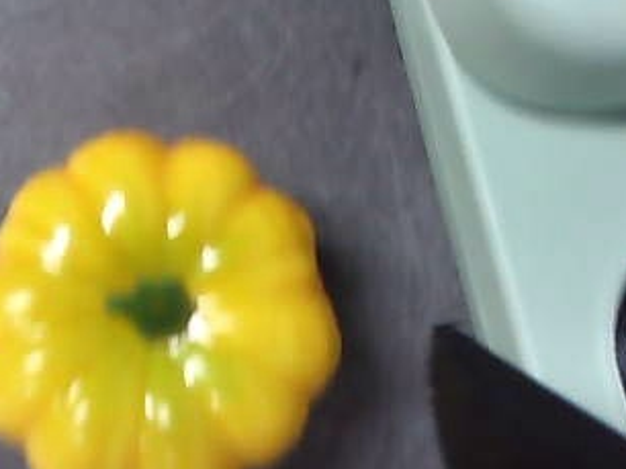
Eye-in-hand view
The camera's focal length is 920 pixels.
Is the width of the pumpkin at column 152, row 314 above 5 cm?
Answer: yes
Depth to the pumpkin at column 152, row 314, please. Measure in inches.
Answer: 7.4 in
